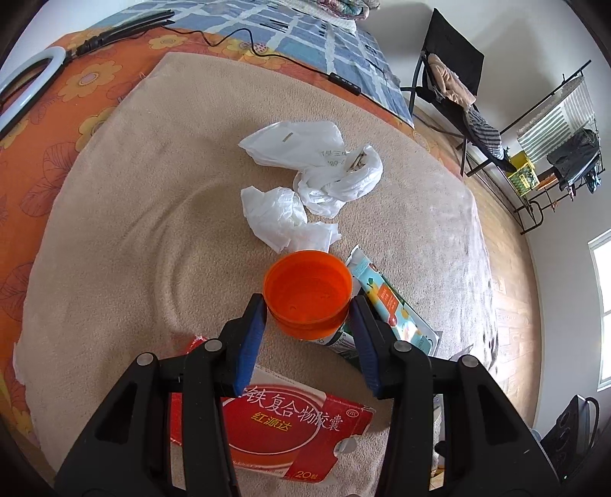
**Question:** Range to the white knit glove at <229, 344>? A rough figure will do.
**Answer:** I can't tell, because I don't see any white knit glove.

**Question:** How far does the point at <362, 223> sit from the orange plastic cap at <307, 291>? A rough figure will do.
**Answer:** About 5 in, straight-line.

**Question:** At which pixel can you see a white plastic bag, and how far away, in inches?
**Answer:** <325, 161>, 8 in

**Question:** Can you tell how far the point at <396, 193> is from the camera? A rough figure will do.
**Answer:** Looks like 11 in.

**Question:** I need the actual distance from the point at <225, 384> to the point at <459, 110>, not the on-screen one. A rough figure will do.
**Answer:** The distance is about 38 in.

